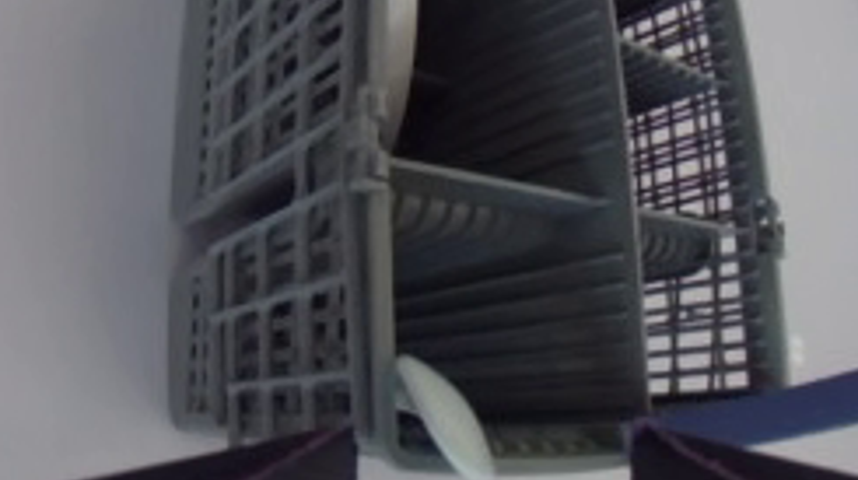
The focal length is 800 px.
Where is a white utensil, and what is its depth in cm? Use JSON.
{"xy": [432, 397], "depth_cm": 13.3}
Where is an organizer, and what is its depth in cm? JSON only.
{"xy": [541, 247], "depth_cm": 20.6}
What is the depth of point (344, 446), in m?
0.12
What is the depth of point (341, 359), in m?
0.14
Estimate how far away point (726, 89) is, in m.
0.25
